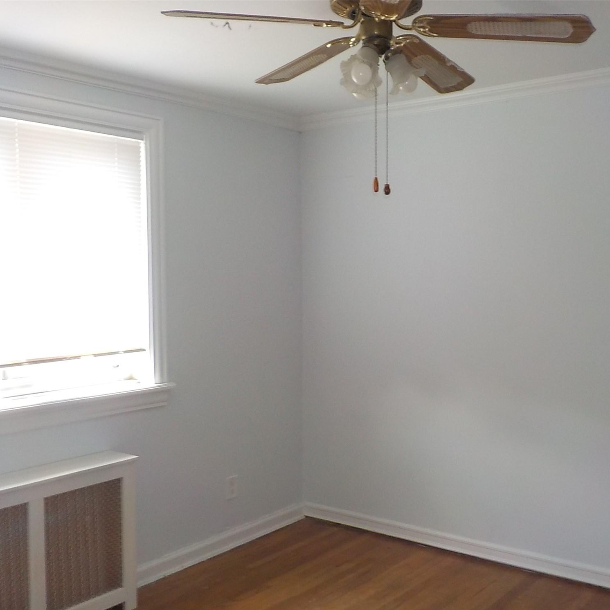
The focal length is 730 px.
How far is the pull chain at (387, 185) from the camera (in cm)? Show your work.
Edges: (387, 76), (387, 195)
True size: about 33.2 cm
Size in pixels = 195 - 76 = 119 px
Depth = focal length * true size / size in pixels = 730 * 33.2 / 119 = 203.7 cm
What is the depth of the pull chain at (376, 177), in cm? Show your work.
Edges: (376, 92), (375, 192)
True size: about 27.9 cm
Size in pixels = sqrt((376 - 375)^2 + (192 - 92)^2) = 100 px
Depth = focal length * true size / size in pixels = 730 * 27.9 / 100 = 203.7 cm
